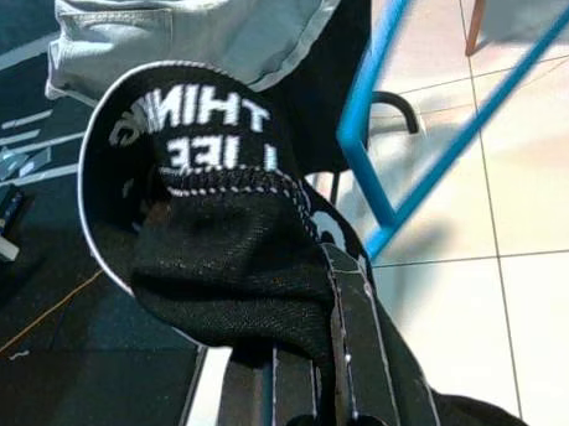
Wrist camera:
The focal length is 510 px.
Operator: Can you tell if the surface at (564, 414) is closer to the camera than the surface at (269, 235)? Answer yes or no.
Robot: No
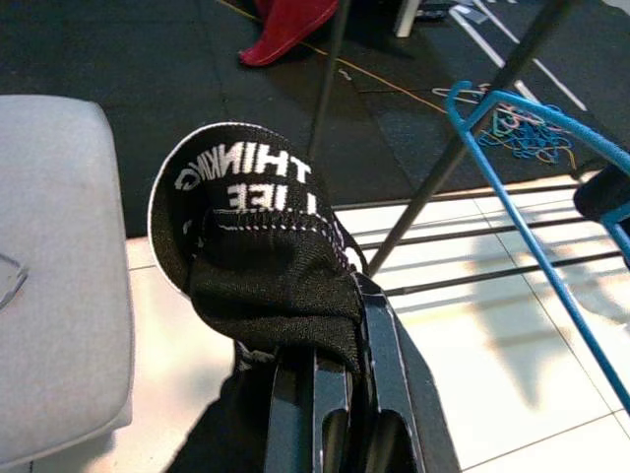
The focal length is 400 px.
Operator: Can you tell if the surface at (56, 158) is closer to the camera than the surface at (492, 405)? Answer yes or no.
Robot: Yes
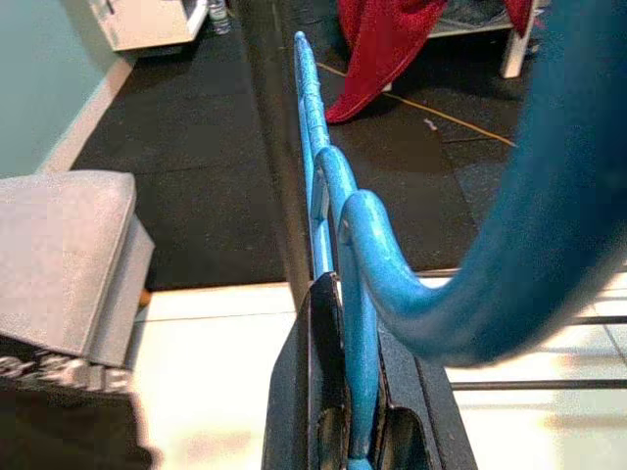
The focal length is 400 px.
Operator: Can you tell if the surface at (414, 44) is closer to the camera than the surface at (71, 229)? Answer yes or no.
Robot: No
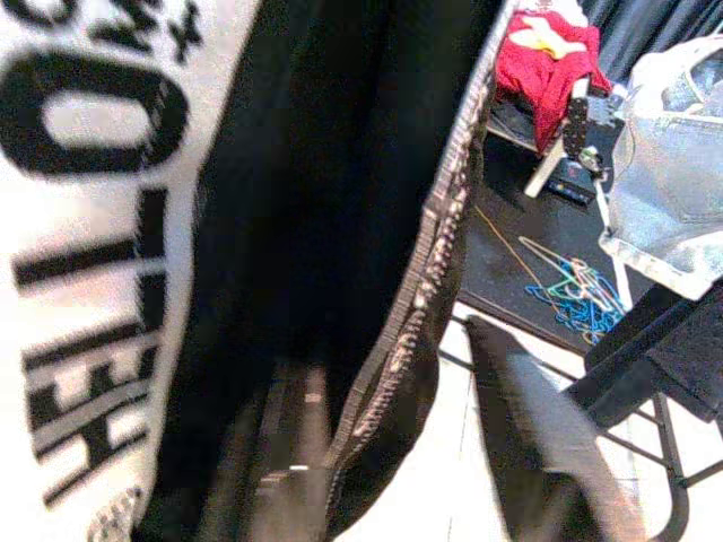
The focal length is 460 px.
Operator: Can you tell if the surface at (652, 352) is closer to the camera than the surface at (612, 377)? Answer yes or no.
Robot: Yes
